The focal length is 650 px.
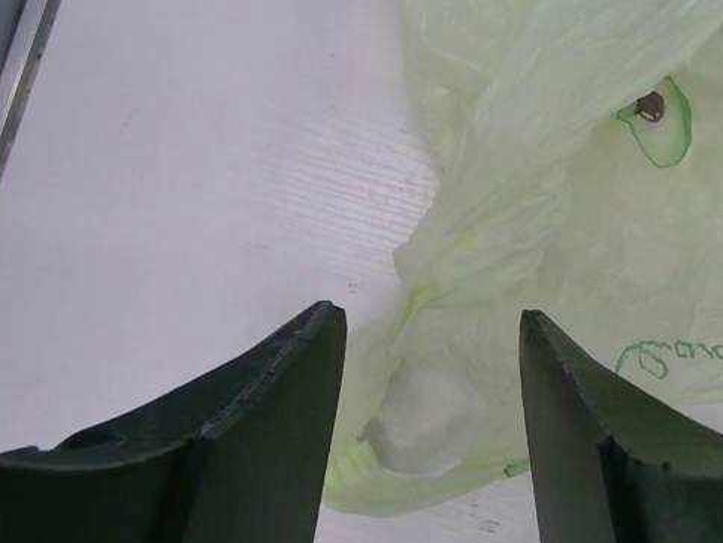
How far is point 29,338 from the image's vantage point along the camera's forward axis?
0.352m

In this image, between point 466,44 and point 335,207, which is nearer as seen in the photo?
point 466,44

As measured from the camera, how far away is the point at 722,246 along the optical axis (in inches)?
12.01

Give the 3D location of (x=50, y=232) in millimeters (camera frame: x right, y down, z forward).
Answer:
(-157, -20, 352)

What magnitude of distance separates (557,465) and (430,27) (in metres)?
0.213

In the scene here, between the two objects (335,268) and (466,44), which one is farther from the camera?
(335,268)

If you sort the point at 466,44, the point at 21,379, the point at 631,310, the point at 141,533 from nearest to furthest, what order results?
1. the point at 141,533
2. the point at 466,44
3. the point at 631,310
4. the point at 21,379

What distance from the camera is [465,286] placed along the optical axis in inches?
8.96

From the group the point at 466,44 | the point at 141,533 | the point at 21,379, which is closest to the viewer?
the point at 141,533

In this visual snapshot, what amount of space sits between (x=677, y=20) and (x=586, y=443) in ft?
0.496

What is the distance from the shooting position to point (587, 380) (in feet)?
0.312

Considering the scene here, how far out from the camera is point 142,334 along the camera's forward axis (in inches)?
13.56

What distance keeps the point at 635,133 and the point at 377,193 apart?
5.34 inches

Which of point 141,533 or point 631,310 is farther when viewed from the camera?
point 631,310

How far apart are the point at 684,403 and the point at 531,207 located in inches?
4.58

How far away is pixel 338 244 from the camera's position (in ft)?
1.089

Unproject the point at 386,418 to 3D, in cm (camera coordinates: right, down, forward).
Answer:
(1.3, 7.3, 32.7)

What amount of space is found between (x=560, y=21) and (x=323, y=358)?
0.458ft

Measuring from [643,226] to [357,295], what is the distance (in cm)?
14.9

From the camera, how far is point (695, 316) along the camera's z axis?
30.6 centimetres

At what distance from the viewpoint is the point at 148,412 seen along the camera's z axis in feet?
0.301

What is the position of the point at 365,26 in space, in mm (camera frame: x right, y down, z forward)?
(3, -127, 332)

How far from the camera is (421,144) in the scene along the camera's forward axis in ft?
1.078
